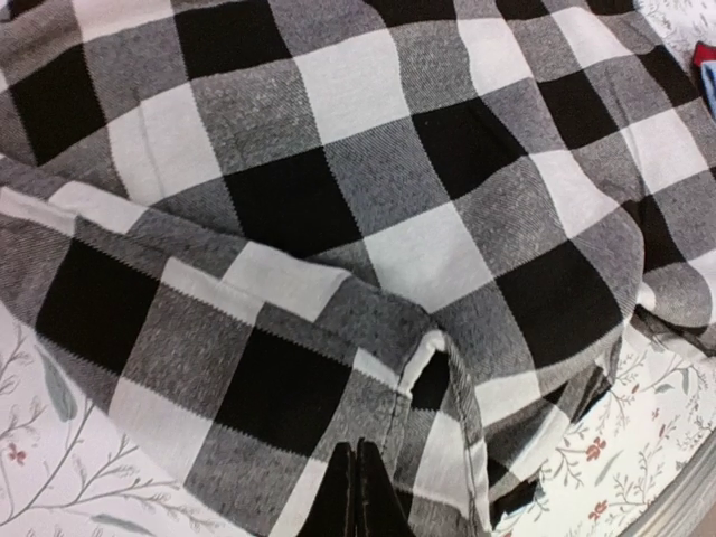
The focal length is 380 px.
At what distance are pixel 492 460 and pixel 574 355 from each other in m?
0.066

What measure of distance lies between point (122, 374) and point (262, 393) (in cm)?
5.3

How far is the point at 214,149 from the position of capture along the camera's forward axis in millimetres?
130

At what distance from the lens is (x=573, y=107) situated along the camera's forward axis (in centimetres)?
16.4

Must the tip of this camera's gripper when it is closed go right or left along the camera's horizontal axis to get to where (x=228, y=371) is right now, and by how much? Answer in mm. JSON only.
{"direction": "left", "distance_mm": 46}

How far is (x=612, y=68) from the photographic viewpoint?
156mm

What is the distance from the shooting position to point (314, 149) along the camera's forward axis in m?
0.139

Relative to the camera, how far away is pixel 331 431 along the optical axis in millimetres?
133

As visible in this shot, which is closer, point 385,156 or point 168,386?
point 168,386

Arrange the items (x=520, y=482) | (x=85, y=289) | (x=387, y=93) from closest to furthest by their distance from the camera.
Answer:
(x=85, y=289) → (x=387, y=93) → (x=520, y=482)

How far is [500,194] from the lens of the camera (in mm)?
141

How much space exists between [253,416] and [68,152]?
12.8cm

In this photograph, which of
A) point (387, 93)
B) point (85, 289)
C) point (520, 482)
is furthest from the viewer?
point (520, 482)

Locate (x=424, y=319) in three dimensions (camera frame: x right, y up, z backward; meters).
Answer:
(0.023, -0.019, -0.124)

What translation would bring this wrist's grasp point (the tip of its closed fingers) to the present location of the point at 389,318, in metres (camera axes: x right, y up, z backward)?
(0.012, 0.033, -0.035)

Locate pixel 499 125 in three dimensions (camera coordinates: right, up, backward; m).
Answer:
(0.063, 0.060, -0.151)

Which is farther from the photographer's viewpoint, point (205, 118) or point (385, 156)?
point (385, 156)

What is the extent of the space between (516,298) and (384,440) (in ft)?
0.230

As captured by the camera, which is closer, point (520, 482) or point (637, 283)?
point (637, 283)

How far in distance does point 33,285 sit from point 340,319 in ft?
0.399

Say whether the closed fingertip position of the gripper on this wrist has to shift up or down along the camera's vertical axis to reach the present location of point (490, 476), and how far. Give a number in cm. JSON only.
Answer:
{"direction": "down", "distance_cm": 4.6}

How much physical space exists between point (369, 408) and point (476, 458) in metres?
0.045

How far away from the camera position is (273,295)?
0.432 feet

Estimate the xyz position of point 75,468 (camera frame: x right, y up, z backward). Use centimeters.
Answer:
(-12.6, -9.3, -12.3)

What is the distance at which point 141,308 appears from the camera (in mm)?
125

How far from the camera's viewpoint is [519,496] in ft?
0.534

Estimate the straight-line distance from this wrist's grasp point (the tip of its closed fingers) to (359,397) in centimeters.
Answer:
3.9
